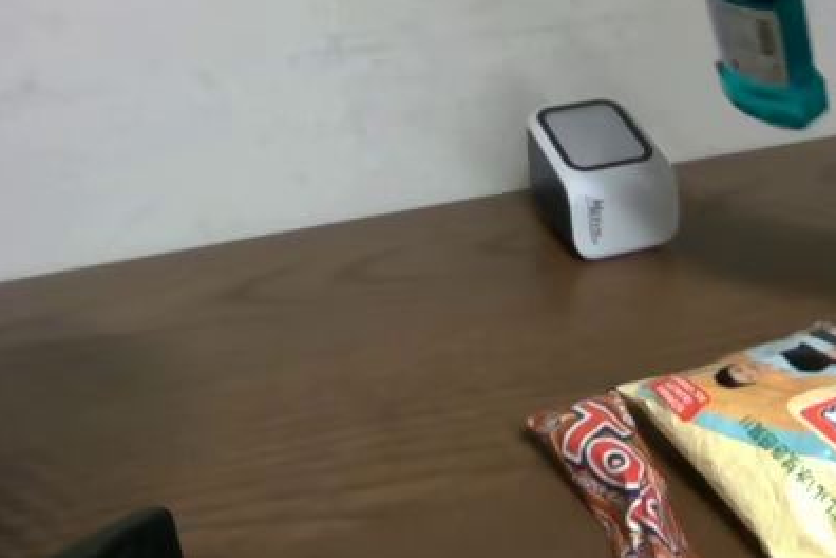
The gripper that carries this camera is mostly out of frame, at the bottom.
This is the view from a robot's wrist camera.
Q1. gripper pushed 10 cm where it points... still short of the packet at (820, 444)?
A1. yes

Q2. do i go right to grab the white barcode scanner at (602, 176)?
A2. yes

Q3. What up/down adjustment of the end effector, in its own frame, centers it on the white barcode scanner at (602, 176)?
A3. Go 6.2 cm down.

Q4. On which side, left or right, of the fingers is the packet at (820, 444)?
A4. Should be right.

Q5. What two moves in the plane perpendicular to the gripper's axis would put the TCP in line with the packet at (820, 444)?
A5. Go 13.0 cm right and 10.4 cm down.

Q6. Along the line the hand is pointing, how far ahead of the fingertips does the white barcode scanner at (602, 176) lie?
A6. Still 41.7 cm.

